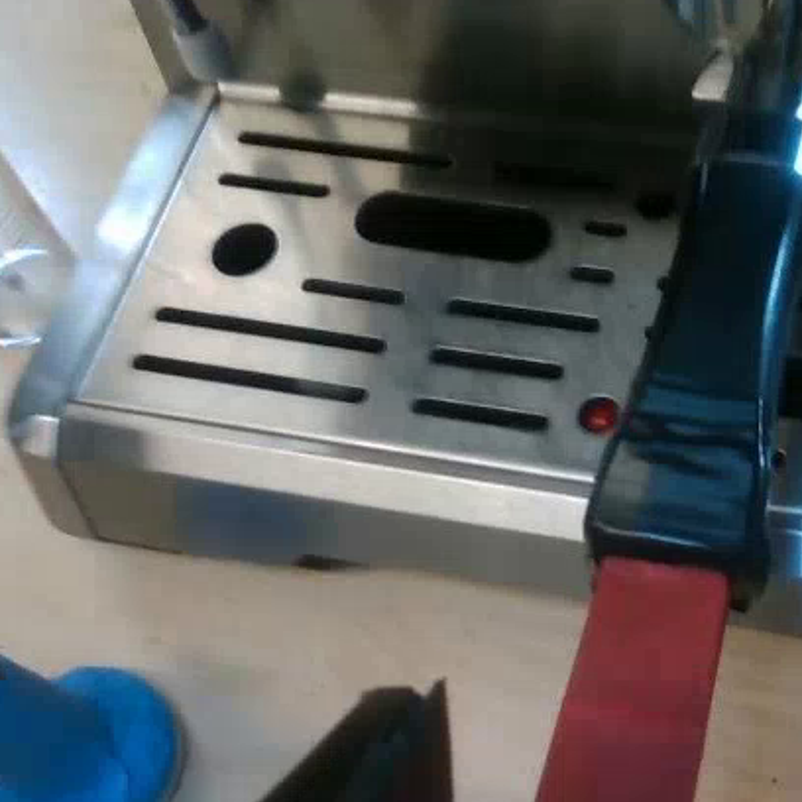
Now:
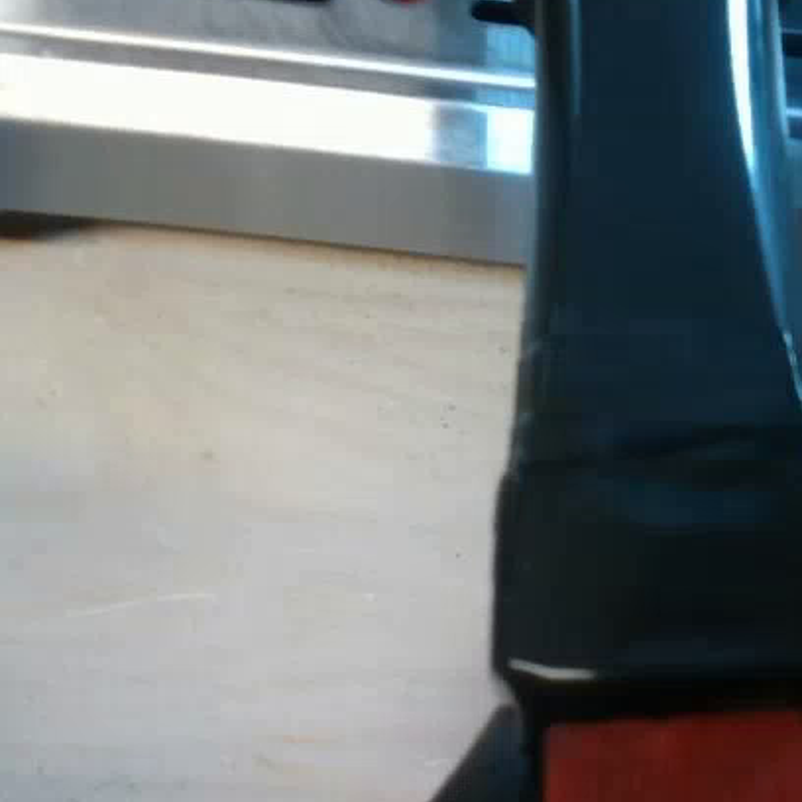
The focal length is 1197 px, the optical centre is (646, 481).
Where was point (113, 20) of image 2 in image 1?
[397, 437]
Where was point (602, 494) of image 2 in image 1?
moved
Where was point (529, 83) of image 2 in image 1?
hidden
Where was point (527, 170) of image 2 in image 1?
hidden
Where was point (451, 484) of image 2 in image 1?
hidden
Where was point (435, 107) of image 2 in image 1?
hidden
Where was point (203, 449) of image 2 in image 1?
hidden
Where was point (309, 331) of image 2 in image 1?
[507, 651]
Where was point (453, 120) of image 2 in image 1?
hidden
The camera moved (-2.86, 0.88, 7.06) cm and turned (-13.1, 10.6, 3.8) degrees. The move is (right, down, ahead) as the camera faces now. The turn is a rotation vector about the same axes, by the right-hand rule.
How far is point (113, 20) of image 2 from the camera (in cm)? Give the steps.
In image 1: (397, 437)
Lens distortion: small
Corrected for the turn = (397, 437) rotated by (13.1, -10.6, -3.8) degrees = (127, 170)
Shift in y = 170 - 20 = 150 px
Pixels from centre = 170 - 481 = -311 px
Depth = (focal length * move down - pixels from centre * move ahead) / shift = (1197 * 0.88 - (-311) * 7.06) / 150 = (1053.36 - (-2195.66)) / 150 = 3249.02 / 150 = 21.7 cm
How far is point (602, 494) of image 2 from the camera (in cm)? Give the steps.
In image 1: it moved, so can't triangulate
Depth by eye ≈ 9.4 cm
